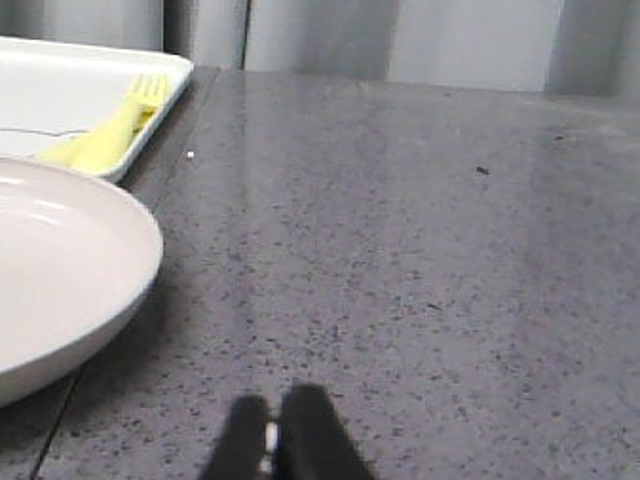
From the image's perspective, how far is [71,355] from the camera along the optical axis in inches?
10.32

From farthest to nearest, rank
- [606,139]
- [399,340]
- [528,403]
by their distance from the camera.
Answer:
[606,139] → [399,340] → [528,403]

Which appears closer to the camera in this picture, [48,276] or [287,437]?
[287,437]

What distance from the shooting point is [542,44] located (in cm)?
66.1

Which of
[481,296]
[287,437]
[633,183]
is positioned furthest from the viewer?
[633,183]

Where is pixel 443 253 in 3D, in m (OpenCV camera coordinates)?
(0.053, 0.006, 0.402)

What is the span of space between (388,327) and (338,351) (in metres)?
0.026

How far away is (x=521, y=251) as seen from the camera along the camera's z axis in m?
0.410

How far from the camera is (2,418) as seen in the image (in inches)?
10.66

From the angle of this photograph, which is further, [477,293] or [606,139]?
[606,139]

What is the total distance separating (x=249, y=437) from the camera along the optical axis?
0.100 m

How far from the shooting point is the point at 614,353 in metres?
0.332

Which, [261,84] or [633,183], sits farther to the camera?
[261,84]

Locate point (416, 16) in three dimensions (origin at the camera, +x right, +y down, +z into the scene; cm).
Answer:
(7.0, -16.2, 67.1)

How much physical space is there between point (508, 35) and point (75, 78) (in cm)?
30.6

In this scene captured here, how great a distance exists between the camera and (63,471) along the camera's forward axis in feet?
0.825

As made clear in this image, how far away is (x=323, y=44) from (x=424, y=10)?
7.6 centimetres

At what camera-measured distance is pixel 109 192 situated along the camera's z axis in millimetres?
373

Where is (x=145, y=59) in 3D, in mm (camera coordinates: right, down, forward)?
(-124, -128, 650)

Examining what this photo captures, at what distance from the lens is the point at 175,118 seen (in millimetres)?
568

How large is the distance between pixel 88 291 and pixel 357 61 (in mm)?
403

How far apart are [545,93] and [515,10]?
6.8 centimetres

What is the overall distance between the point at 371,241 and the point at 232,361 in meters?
0.118
